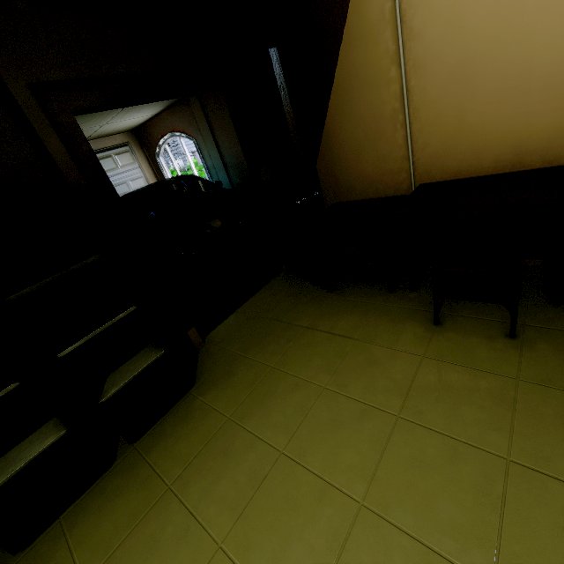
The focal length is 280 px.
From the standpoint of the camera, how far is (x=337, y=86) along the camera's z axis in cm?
254

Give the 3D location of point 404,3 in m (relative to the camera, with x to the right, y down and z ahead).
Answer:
(0.87, -1.97, 2.00)

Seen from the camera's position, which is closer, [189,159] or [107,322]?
[107,322]

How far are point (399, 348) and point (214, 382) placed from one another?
1484 mm

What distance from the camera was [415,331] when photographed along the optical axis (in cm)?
214

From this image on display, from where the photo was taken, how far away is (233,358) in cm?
253

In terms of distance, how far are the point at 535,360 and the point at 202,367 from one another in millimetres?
2403

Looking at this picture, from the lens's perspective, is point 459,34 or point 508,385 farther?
point 459,34

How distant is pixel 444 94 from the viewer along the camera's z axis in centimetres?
213

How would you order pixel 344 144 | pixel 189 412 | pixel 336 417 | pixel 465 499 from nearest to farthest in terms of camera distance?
pixel 465 499 < pixel 336 417 < pixel 189 412 < pixel 344 144

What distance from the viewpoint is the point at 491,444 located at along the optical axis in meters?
1.37

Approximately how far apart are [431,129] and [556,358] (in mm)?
1847

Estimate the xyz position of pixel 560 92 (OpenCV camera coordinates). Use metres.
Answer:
(1.77, -1.21, 1.79)

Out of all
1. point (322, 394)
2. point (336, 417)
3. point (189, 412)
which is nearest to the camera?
point (336, 417)

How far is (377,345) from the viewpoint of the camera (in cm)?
214

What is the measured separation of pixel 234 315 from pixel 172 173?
49.0 feet

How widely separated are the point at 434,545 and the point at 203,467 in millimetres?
1243

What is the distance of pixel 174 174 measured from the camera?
50.7 feet

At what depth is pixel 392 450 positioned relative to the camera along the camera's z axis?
58.3 inches

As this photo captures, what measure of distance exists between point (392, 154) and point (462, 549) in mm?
2669

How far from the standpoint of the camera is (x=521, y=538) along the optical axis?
108 cm

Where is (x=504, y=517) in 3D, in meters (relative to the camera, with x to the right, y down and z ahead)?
(0.90, 0.95, 1.14)
